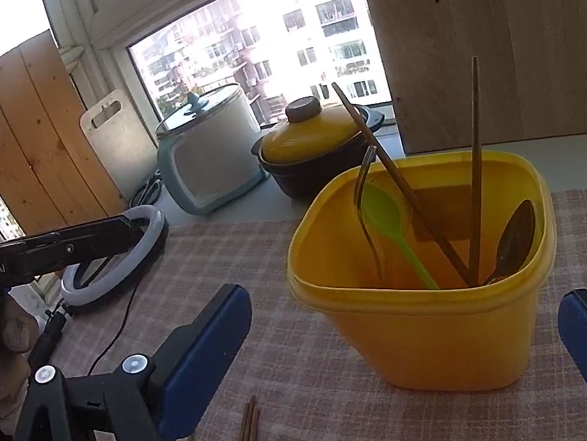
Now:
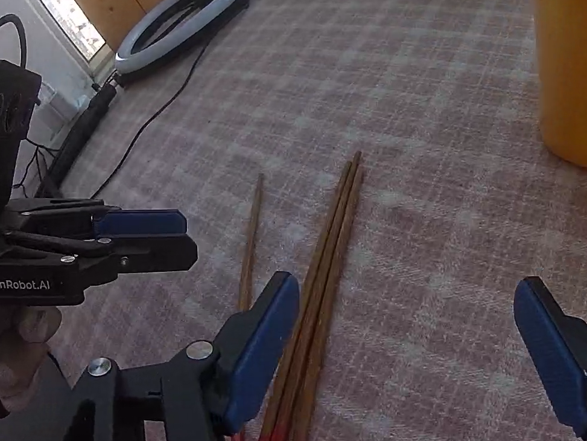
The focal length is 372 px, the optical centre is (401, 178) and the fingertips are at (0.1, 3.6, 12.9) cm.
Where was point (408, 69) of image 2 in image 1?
[283, 323]
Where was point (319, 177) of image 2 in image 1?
[230, 415]
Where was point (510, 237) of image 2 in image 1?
out of view
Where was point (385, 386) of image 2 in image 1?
out of view
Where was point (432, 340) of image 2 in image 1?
out of view
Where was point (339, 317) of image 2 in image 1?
out of view
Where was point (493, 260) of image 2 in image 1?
out of view
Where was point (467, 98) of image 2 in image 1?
[325, 346]
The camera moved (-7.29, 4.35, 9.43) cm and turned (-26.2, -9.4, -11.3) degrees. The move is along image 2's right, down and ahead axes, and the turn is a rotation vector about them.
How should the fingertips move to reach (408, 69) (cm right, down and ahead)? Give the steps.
Same point in image 1: (283, 323)
Lens distortion: too large to triangulate
Estimated depth ≈ 28.2 cm
Right of the camera ≈ 0.6 cm
Down from the camera ≈ -8.5 cm
Offset = (right, down, depth) - fingertips = (0.6, -8.5, 28.2) - (0.1, 3.6, 12.9) = (0.5, -12.1, 15.3) cm
Is that point where the fingertips would close? no
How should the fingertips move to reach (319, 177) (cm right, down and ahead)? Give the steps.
Same point in image 1: (230, 415)
Lens distortion: too large to triangulate
Estimated depth ≈ 24.4 cm
Right of the camera = (x - centre x) * depth / focal length = (319 - 401) * 24.4 / 372 = -5.4 cm
Down from the camera = (y - centre y) * depth / focal length = (177 - 178) * 24.4 / 372 = -0.1 cm
Offset = (right, down, depth) - fingertips = (-5.4, -0.1, 24.4) - (0.1, 3.6, 12.9) = (-5.5, -3.7, 11.5) cm
Is that point where the fingertips would close? no
